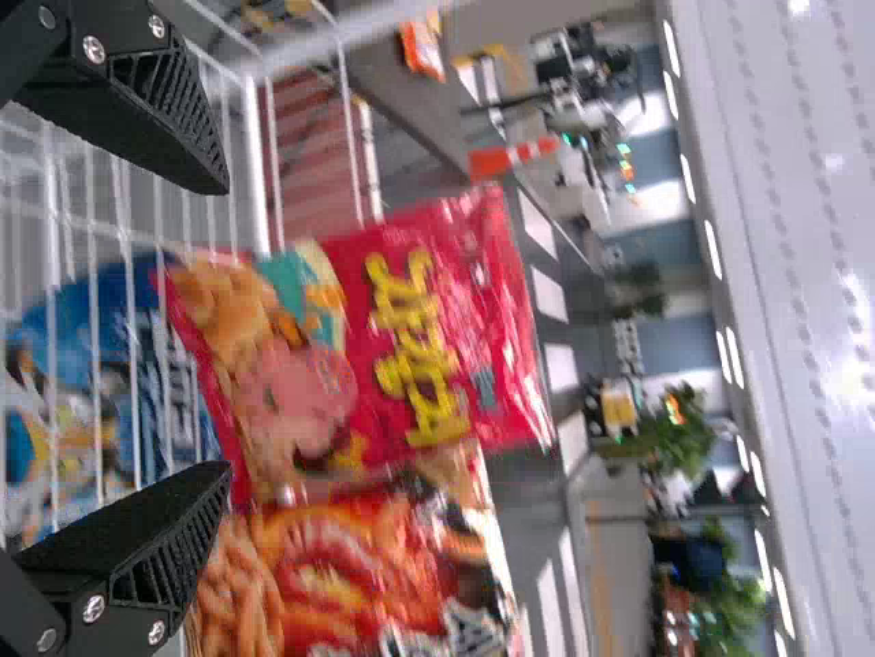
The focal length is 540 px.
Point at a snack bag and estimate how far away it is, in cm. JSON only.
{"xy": [357, 352], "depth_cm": 35.3}
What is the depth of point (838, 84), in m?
0.306
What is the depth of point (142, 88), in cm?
10.7
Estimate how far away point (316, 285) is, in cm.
35.8
